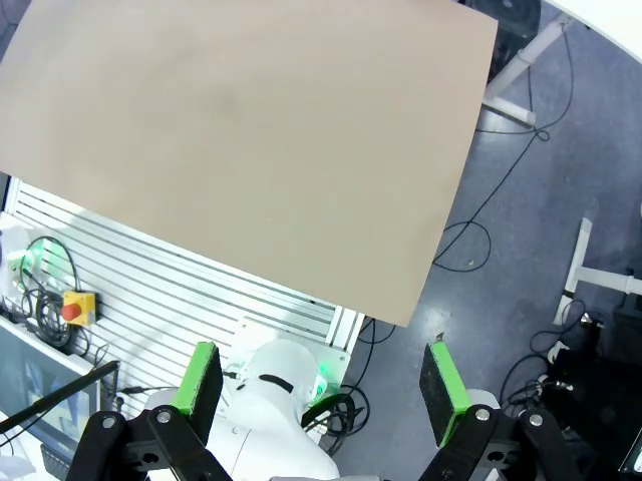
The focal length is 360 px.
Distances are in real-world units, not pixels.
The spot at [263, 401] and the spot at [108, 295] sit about 52.6 centimetres from each other.
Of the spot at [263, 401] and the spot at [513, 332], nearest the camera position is the spot at [263, 401].
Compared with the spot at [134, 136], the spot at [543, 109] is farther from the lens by 77.4 centimetres.
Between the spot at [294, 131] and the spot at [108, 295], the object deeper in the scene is the spot at [108, 295].
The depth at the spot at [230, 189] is 58.8 centimetres.
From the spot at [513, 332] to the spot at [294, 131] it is 135.9 centimetres.
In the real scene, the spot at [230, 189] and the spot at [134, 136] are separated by 22.6 centimetres, point to point.
